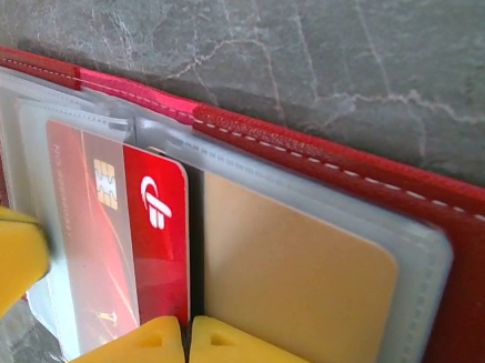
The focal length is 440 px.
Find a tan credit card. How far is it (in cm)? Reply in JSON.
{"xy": [292, 280], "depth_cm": 7.2}
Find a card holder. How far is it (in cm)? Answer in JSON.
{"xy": [482, 352], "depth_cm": 5.7}
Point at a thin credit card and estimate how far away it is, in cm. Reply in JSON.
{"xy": [122, 193], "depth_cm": 9.8}
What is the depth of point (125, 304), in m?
0.111
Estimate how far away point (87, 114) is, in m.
0.103
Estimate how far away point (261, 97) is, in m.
0.075
